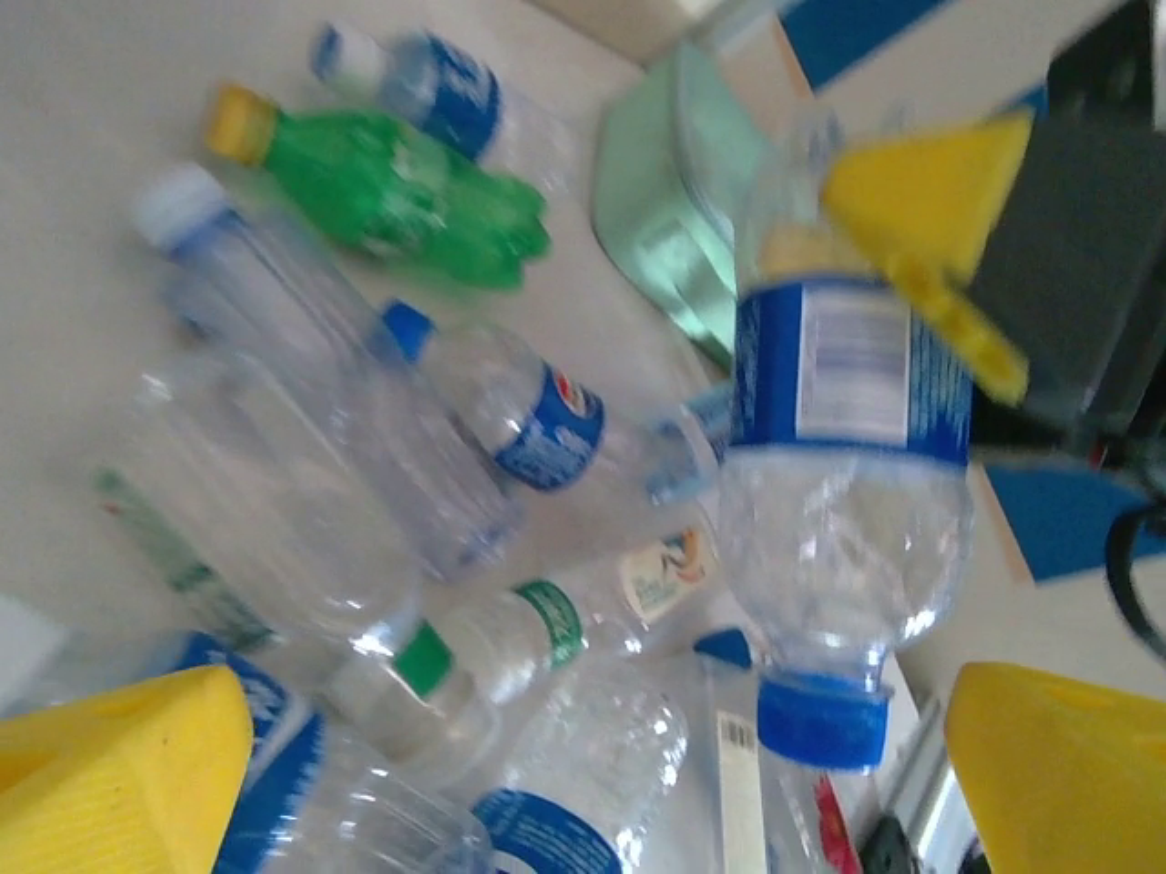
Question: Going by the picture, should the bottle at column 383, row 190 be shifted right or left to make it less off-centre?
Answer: right

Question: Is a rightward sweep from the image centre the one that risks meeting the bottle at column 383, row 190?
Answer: no

